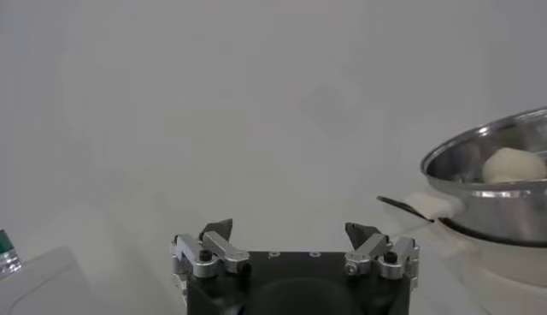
Pixel (74, 238) lies at roughly 74.2 centimeters from the camera.
Pixel (55, 125) sits 69.9 centimeters from the camera.
The camera sees pixel (495, 46) at a depth of 61.8 centimeters.
